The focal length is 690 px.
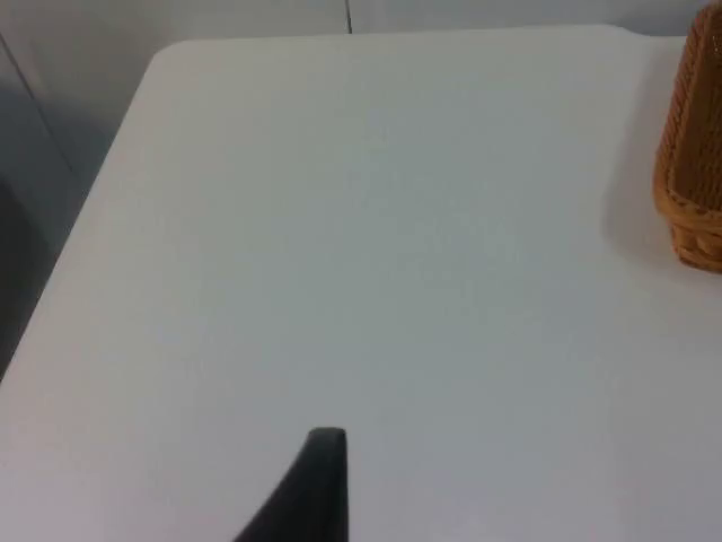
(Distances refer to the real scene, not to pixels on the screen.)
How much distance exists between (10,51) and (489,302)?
0.638m

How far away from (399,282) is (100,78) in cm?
50.7

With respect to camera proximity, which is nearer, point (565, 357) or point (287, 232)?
point (565, 357)

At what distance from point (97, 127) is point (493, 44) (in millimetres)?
491

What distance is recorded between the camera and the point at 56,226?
100.5 cm

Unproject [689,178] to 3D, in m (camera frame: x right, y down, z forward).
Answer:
(0.254, -0.082, 0.547)

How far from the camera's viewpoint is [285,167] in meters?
0.615

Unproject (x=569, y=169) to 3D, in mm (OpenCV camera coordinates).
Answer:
(171, -96, 585)

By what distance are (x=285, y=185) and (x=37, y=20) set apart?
1.288 ft

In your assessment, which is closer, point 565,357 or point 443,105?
point 565,357

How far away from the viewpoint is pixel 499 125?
2.066 ft

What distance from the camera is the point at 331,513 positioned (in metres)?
0.086

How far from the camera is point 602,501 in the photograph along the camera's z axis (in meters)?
0.401

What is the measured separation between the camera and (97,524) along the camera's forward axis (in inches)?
16.27

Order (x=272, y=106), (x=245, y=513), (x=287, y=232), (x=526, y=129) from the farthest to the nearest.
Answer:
(x=272, y=106) > (x=526, y=129) > (x=287, y=232) > (x=245, y=513)

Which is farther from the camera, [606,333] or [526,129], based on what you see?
[526,129]

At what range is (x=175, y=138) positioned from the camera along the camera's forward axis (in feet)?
2.150

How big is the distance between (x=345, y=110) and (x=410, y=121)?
6.5cm

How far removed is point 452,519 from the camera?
1.311 ft

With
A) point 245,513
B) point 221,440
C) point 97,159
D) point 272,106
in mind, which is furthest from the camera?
point 97,159

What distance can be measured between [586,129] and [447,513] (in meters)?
0.375

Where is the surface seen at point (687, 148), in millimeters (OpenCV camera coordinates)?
(242, -102, 525)

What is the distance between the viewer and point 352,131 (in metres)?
0.641
